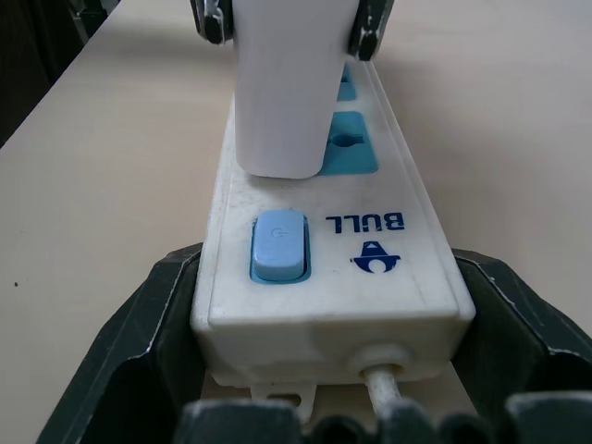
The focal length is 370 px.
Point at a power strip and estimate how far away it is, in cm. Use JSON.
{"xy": [379, 298], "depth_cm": 7.1}
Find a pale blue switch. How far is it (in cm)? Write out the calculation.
Pixel: (278, 233)
Edges: (252, 245), (304, 245)
Apparent size = 304 - 252 = 52 px
Real size ≈ 1.1 cm
Depth = focal length * real size / apparent size = 370 * 1.1 / 52 = 7.8 cm
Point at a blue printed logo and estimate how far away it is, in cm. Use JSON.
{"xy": [373, 252], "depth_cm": 8.0}
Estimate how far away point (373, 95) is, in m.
0.134
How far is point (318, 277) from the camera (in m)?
0.076
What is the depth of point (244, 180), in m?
0.099
